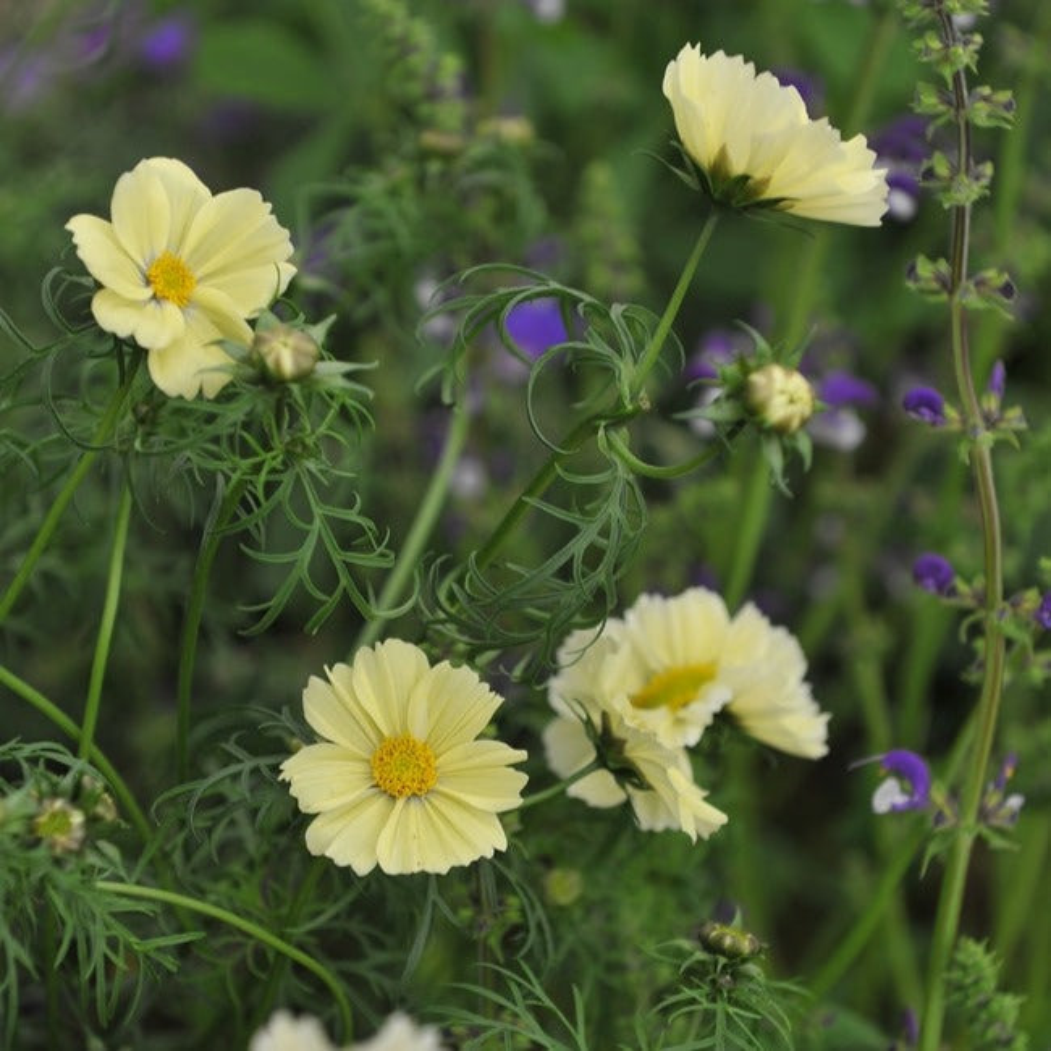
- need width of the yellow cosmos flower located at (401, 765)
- 2.3 inches
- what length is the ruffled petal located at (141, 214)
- 1.0 inches
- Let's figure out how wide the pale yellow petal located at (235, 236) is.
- 1.0 inches
